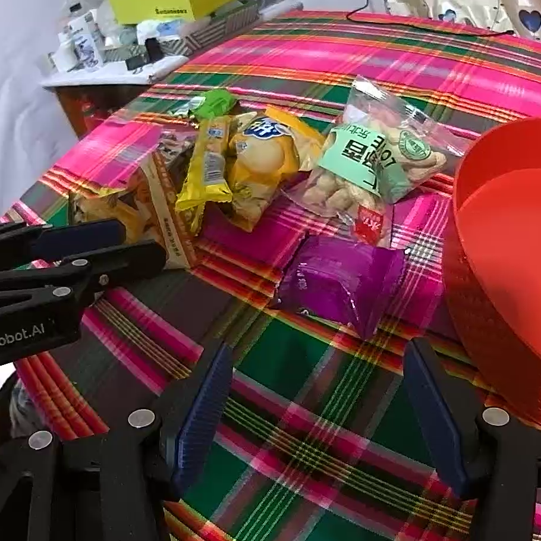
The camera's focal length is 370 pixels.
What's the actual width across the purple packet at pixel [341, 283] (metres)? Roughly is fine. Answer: Approximately 0.06 metres.
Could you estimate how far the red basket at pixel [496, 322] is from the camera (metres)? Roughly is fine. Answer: Close to 0.14 metres.
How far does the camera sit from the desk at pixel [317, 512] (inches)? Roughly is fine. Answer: Maybe 5 inches.
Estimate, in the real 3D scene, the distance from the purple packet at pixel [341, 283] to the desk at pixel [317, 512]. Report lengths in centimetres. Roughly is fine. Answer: Around 11 centimetres, point to point.
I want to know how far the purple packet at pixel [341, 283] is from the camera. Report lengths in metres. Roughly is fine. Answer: It's about 0.18 metres away.
